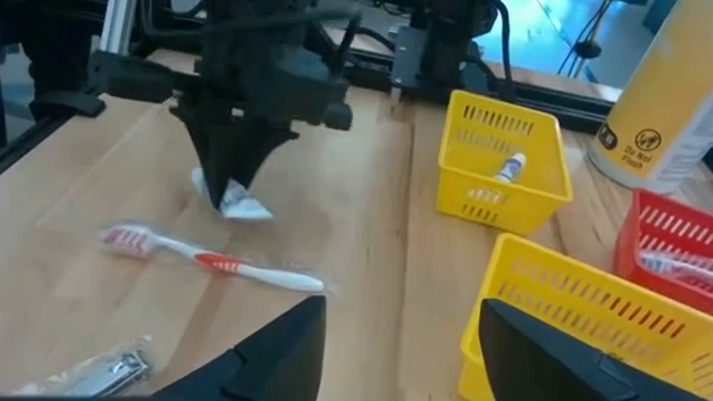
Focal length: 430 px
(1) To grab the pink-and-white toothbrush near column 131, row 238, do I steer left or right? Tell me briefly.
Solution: Going by the photo, left.
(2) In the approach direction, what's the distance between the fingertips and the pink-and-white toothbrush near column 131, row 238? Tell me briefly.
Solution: Still 19 cm.
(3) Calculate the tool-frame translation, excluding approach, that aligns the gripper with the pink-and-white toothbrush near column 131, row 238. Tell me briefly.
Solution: Go 18 cm to the left and 5 cm down.
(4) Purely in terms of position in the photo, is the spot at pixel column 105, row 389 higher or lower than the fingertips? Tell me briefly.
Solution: The spot at pixel column 105, row 389 is lower in the photo.
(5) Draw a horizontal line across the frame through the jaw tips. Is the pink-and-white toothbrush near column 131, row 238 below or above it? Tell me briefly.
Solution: In the frame, the pink-and-white toothbrush near column 131, row 238 is above the jaw tips.
